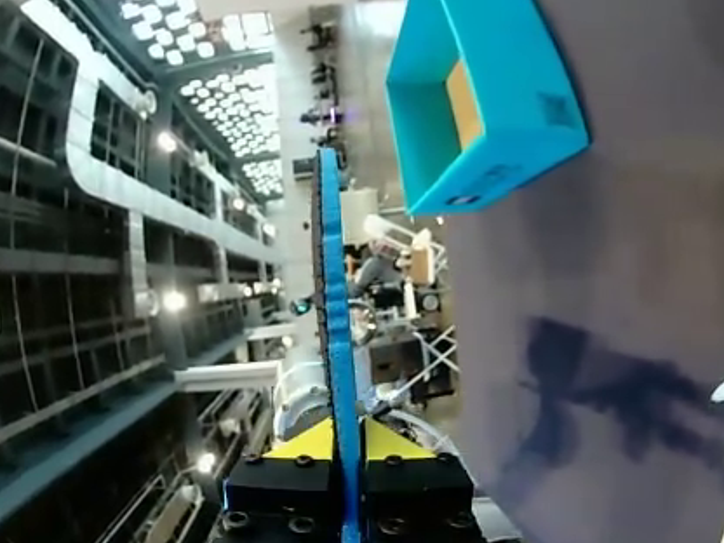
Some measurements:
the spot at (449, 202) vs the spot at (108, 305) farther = The spot at (108, 305).
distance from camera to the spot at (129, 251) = 5.7 metres.
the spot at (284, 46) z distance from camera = 6.7 metres.
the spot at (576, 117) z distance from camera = 0.3 metres.
